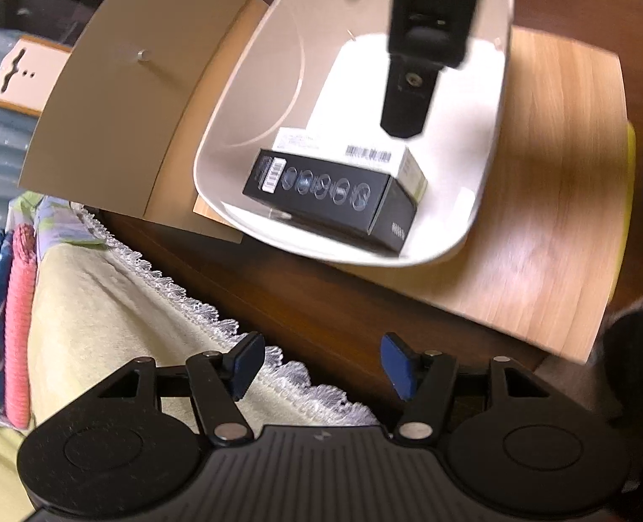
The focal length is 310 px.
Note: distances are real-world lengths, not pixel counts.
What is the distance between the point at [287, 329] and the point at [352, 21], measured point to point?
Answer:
489 millimetres
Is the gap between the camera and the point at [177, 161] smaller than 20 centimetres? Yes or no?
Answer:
no
